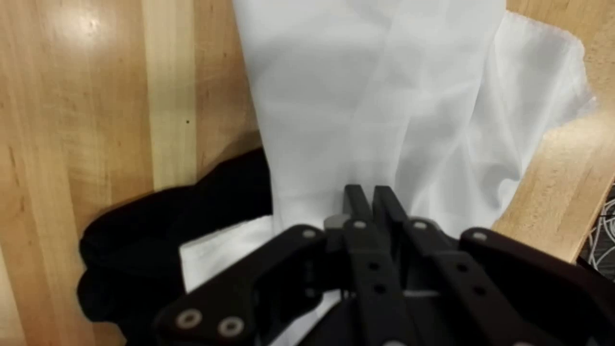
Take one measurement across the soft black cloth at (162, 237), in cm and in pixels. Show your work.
Real span ≈ 12.9 cm
Edge pixels: (91, 320), (232, 159)
Apparent span = √((232 − 91)² + (320 − 159)²) = 214 px
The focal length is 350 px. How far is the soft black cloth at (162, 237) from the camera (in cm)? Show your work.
Distance = focal length × real span / apparent span = 350 × 12.9 / 214 = 21.1 cm
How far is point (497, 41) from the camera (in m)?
0.187
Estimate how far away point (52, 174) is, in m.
0.218
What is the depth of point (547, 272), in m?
0.101
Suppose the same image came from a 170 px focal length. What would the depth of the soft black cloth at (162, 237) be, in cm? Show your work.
Distance = focal length × real span / apparent span = 170 × 12.9 / 214 = 10.2 cm
